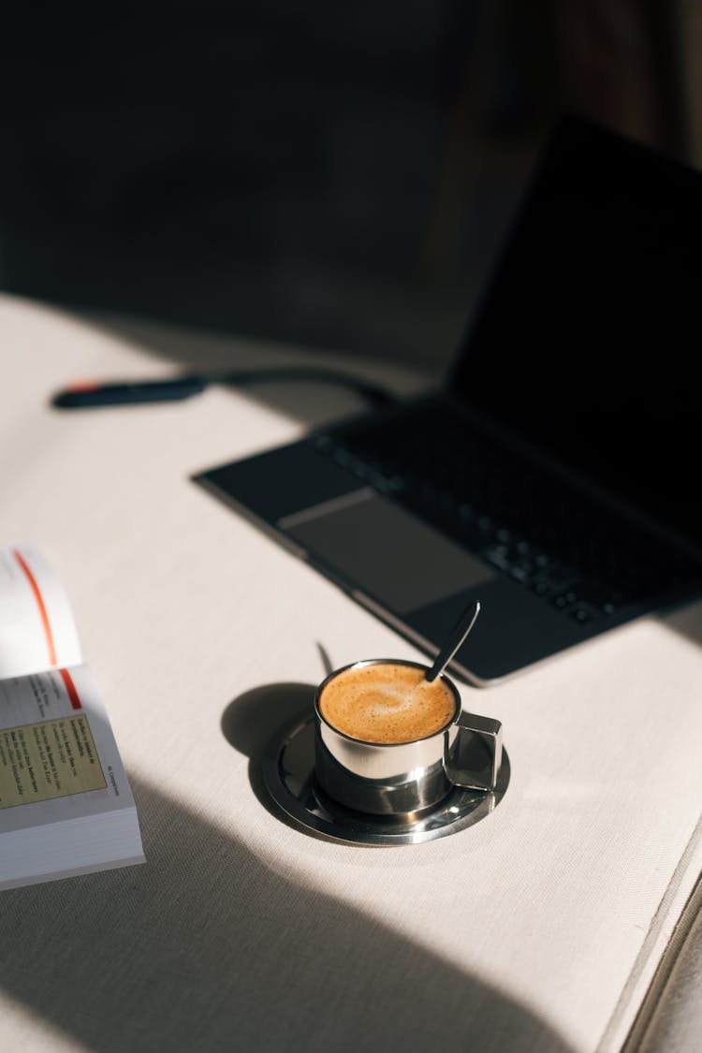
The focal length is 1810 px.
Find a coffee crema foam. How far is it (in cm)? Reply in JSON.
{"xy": [387, 704], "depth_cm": 83.2}
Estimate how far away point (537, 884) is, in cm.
79.2
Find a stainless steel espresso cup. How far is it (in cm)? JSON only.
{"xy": [405, 761], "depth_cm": 79.9}
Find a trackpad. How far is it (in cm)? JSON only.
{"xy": [386, 552], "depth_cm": 100.2}
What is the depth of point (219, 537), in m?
1.02
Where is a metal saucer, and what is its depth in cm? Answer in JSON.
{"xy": [358, 825], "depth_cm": 81.1}
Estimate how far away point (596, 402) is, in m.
1.09
